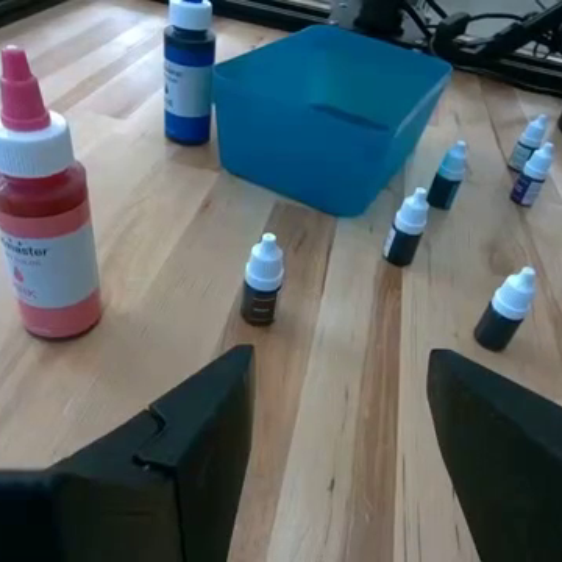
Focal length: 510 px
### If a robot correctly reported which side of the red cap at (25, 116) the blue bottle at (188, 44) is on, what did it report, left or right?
right

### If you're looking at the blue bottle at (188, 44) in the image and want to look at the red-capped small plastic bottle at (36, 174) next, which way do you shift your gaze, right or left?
left

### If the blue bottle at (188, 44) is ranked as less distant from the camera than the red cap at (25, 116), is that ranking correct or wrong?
wrong

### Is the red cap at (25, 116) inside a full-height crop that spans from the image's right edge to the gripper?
no

